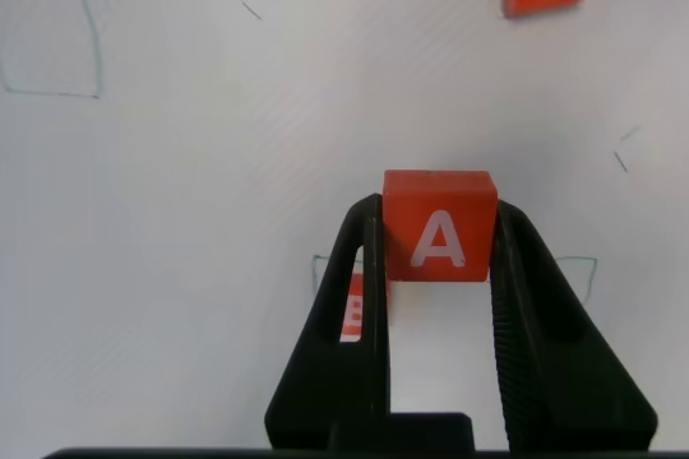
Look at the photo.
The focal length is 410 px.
How broad is the block at (438, 202)? Tell me briefly.
Answer:
Probably around 29 millimeters.
Estimate the camera's range to the block at (438, 202). Tell me briefly.
Answer:
106 millimeters, roughly.
